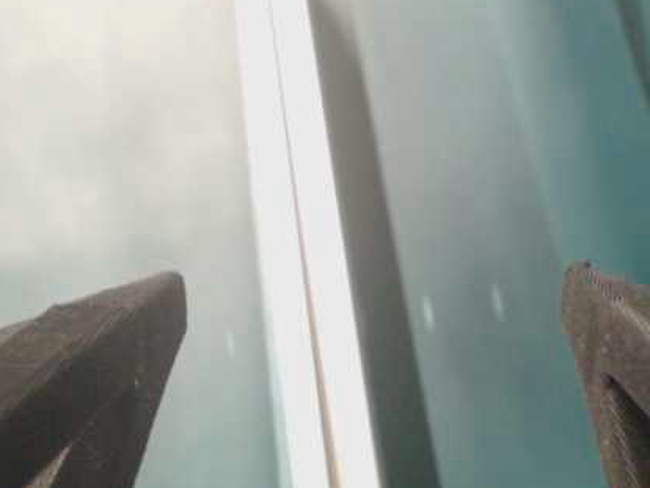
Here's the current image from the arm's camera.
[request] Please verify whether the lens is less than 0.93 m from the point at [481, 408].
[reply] yes
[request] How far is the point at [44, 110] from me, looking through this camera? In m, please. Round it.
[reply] 0.54 m
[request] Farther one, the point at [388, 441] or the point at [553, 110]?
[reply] the point at [553, 110]
